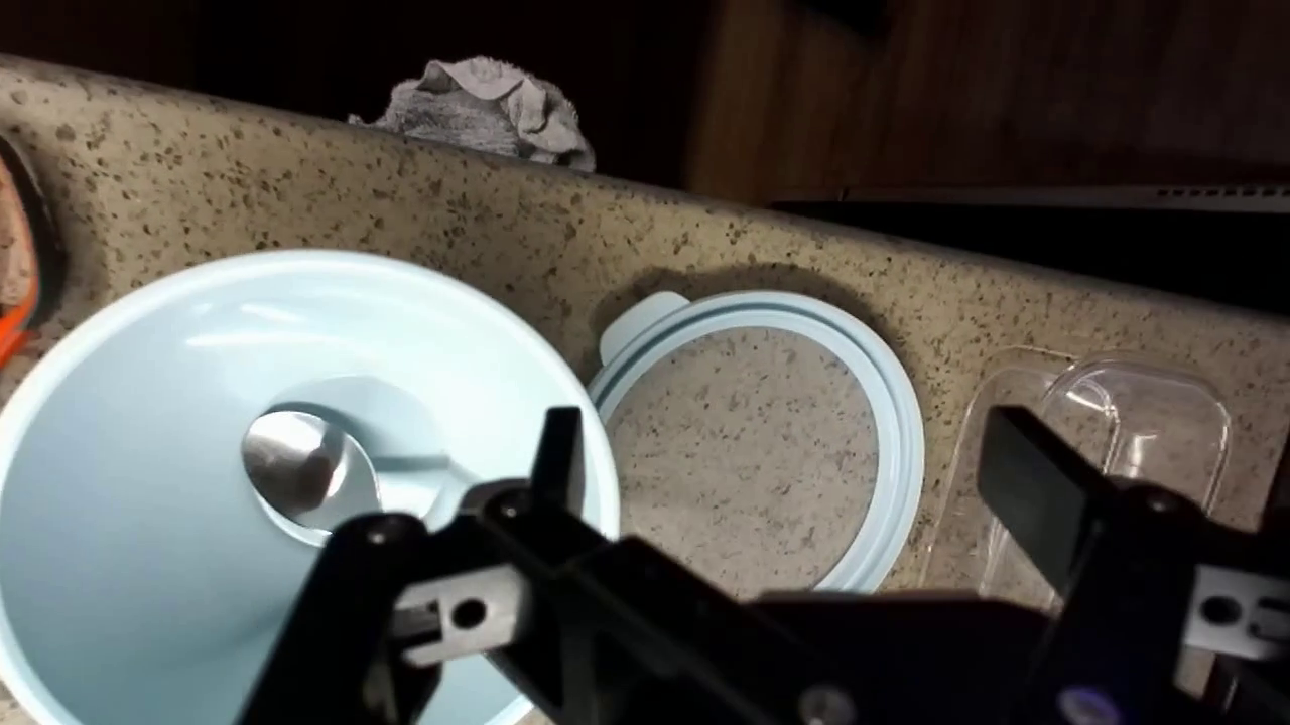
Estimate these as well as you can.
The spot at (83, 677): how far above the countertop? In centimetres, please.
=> ~6.8 cm
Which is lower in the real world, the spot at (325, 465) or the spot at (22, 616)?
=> The spot at (325, 465)
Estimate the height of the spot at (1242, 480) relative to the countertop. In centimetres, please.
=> ~0.0 cm
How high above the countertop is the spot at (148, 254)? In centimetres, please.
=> ~0.0 cm
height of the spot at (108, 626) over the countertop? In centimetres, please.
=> ~5.2 cm
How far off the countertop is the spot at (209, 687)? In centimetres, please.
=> ~4.5 cm
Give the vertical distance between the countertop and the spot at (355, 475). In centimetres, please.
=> ~2.0 cm
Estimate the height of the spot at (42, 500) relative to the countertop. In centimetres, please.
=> ~6.5 cm
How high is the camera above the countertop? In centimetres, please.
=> ~31.1 cm
